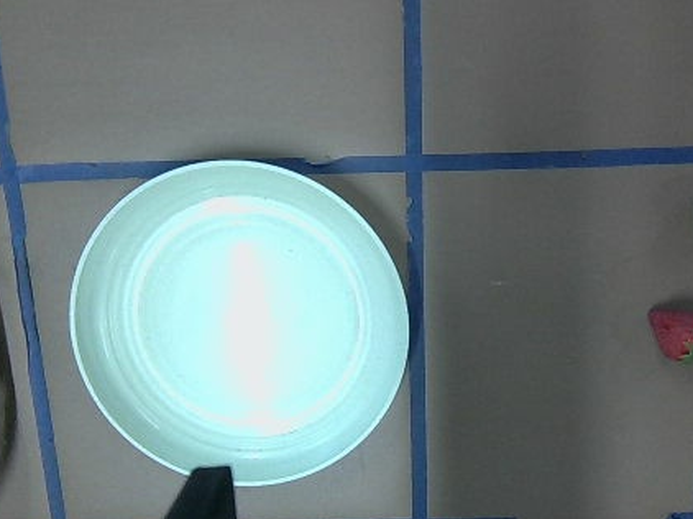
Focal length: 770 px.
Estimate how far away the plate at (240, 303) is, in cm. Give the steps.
Real size ≈ 19.7 cm
Opposite edges: (72, 287), (407, 356)
Size in pixels = sqrt((407 - 72)^2 + (356 - 287)^2) = 342 px
Distance from the camera = focal length * real size / size in pixels = 770 * 19.7 / 342 = 44.4 cm
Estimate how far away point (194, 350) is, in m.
0.468
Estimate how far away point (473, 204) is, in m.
0.454
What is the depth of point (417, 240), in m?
0.459
